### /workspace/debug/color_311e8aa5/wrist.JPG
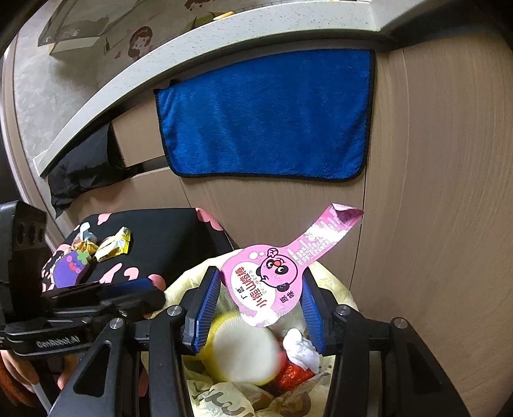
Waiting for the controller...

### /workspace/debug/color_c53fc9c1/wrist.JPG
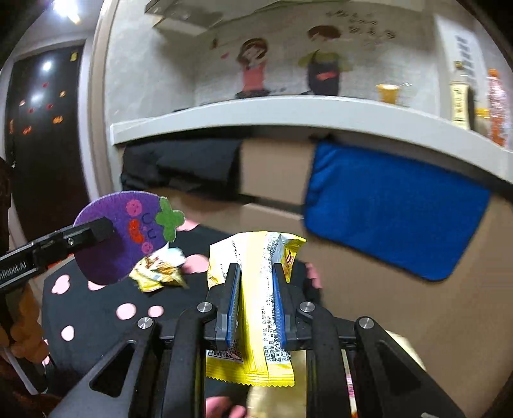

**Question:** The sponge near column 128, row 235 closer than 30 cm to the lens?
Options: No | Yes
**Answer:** Yes

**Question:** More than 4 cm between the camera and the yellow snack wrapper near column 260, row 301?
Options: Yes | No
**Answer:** Yes

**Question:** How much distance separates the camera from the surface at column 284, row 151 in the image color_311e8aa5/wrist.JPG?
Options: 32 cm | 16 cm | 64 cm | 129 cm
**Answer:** 32 cm

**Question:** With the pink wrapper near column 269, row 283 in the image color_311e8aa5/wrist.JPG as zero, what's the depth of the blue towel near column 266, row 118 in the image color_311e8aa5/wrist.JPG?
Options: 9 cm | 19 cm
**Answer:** 19 cm

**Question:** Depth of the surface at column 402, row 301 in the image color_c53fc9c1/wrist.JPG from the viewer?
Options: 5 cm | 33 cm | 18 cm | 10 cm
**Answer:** 33 cm

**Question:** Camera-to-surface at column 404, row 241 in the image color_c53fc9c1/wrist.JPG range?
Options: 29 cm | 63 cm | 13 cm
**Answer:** 29 cm

